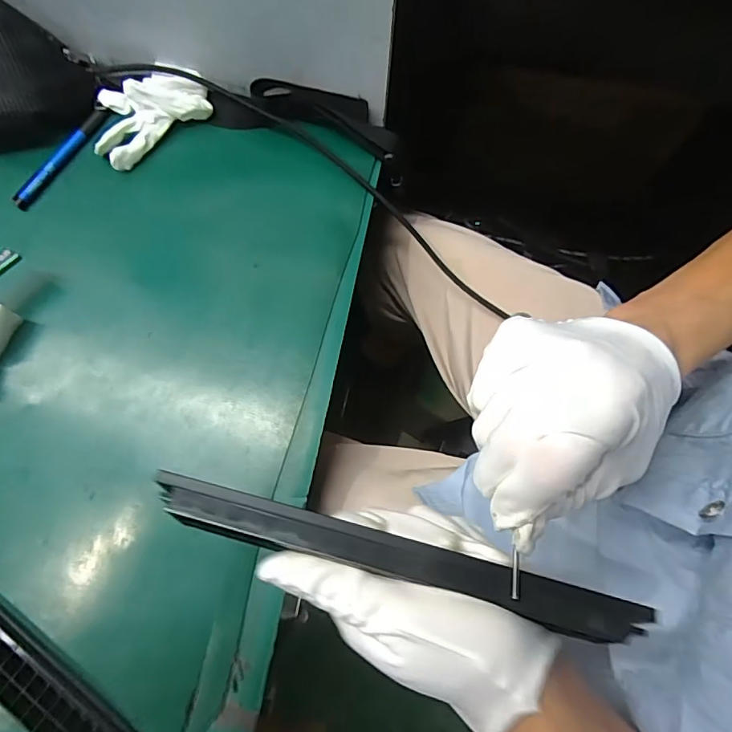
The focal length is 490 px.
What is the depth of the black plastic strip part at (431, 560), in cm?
21.3
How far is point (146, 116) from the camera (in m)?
0.426
